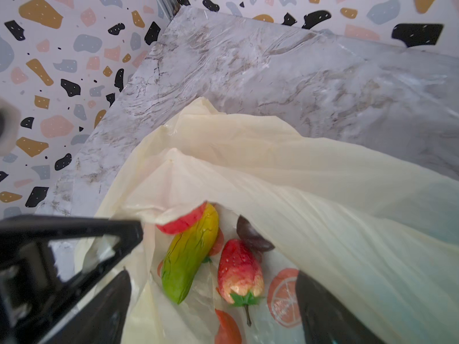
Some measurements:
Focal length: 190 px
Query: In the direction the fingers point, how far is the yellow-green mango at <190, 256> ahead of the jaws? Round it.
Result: About 12 cm, forward only.
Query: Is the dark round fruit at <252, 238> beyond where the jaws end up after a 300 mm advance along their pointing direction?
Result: no
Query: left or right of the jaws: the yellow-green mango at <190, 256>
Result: Left, as far as I can tell.
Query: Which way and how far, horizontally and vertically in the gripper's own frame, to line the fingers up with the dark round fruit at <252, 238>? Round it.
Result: Move 5 cm right and 9 cm down.
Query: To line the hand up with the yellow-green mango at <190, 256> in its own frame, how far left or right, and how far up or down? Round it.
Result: Go 3 cm left and 12 cm down.
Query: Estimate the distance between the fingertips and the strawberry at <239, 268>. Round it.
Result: Something like 15 cm.
